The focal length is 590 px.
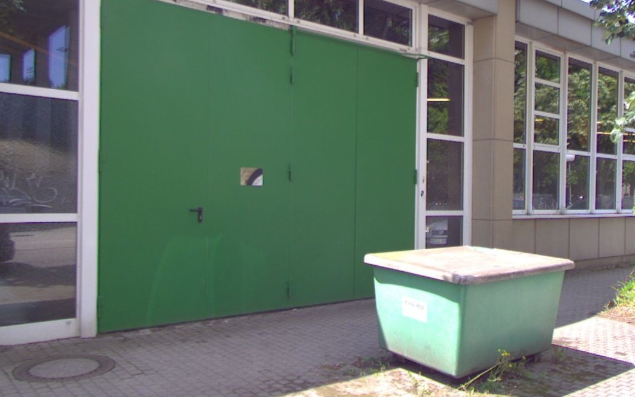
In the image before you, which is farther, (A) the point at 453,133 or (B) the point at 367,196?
(A) the point at 453,133

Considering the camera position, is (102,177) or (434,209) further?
(434,209)

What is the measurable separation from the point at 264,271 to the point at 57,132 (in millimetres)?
2762

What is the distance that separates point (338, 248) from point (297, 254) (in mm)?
675

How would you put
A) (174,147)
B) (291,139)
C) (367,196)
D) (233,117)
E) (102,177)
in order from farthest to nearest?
(367,196), (291,139), (233,117), (174,147), (102,177)

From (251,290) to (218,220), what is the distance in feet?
3.02

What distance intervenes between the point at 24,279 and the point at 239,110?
523cm

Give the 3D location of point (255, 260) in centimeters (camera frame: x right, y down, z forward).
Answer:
(-74, 72, 715)

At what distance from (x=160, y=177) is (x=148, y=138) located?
41 cm

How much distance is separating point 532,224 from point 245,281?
586cm

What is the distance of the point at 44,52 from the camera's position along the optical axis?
7463 mm

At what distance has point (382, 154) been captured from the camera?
332 inches

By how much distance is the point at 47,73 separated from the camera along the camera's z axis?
7.63 m

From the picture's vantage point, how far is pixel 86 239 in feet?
19.5

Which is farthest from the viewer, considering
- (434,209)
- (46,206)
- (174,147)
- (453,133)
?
(434,209)

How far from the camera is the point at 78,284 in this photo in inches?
230

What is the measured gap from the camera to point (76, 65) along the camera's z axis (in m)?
5.86

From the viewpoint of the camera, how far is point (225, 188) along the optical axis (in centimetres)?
691

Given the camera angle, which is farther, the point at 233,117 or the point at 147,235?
the point at 233,117

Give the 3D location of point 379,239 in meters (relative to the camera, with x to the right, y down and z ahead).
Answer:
(0.87, 0.55, 8.36)

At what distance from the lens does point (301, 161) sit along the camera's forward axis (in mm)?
7545

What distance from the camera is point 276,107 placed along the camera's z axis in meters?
7.30

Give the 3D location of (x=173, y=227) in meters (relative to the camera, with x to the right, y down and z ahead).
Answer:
(-1.56, 0.30, 6.52)
